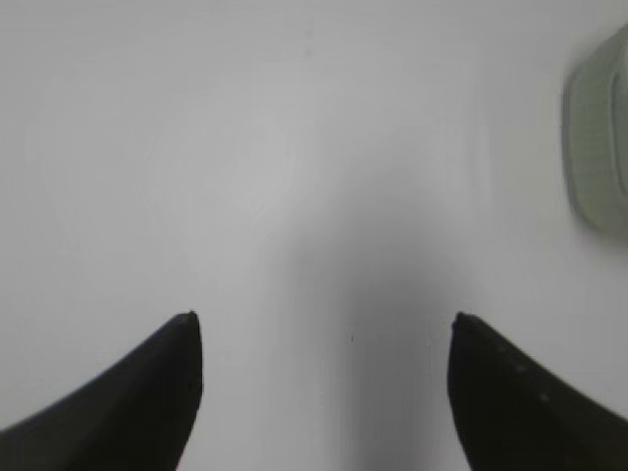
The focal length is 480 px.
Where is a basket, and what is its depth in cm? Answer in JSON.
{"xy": [597, 148], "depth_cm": 32.4}
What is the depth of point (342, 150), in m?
0.35
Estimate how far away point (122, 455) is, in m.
0.08
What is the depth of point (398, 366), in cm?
35.2
